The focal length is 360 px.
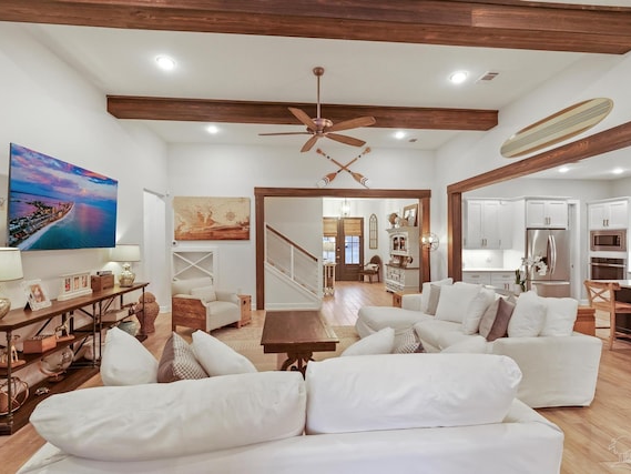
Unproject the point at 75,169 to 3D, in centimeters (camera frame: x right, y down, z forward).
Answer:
(-248, -70, 373)

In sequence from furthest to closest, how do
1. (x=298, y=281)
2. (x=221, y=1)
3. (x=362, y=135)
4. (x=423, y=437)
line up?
(x=298, y=281), (x=362, y=135), (x=221, y=1), (x=423, y=437)

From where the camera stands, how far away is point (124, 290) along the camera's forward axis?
4.32 m

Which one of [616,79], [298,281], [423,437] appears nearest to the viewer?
[423,437]

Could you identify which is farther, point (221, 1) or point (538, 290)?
point (538, 290)

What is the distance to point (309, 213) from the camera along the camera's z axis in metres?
8.06

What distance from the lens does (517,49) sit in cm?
328

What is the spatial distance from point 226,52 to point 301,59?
74 cm

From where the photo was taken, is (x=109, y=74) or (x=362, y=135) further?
(x=362, y=135)

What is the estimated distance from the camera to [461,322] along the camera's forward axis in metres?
3.99

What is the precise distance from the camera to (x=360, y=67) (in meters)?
3.91

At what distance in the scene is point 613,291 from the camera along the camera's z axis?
4.76 metres

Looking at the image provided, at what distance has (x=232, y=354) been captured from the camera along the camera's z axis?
1746mm

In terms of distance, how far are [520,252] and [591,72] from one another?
4.35 m

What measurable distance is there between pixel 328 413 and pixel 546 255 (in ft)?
24.0

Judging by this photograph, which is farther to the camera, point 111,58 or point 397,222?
point 397,222

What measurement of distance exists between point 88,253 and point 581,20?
5.39 metres

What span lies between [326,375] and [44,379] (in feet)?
11.2

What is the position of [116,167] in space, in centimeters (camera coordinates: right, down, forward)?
(-269, -95, 489)

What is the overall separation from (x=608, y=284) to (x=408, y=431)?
189 inches

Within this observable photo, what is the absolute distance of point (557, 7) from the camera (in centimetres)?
286

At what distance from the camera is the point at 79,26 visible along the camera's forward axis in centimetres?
297

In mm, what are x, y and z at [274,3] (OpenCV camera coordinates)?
(-302, -1715, 2655)
